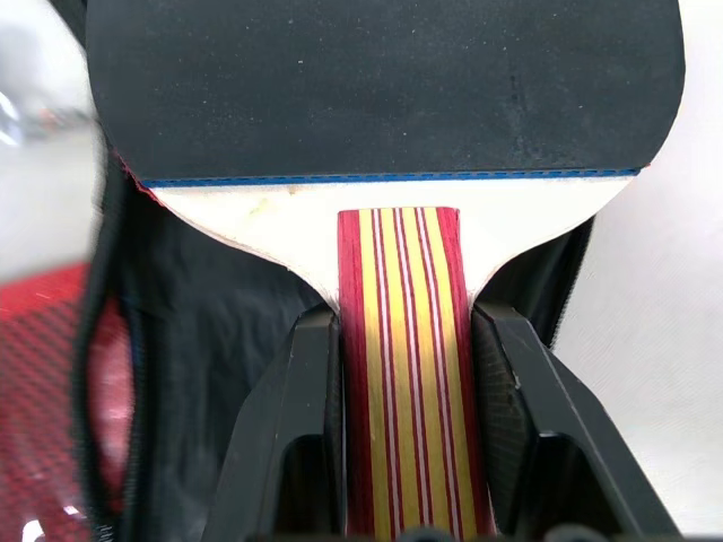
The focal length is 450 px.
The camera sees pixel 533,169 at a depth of 0.10 m.
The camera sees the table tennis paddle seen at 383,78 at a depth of 0.10 m.
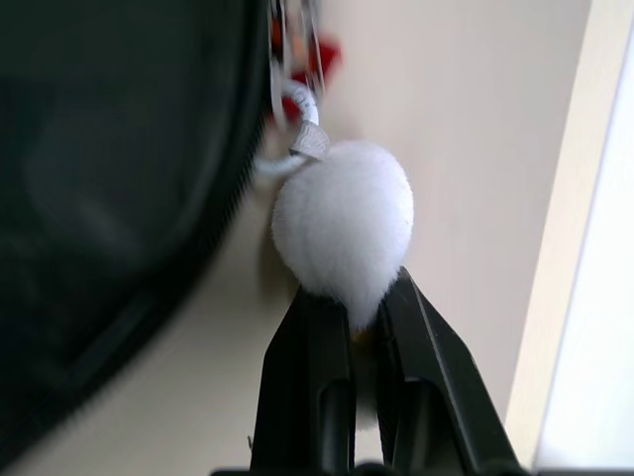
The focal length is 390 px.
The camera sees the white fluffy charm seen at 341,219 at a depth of 0.07 m.
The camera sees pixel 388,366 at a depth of 0.06 m.
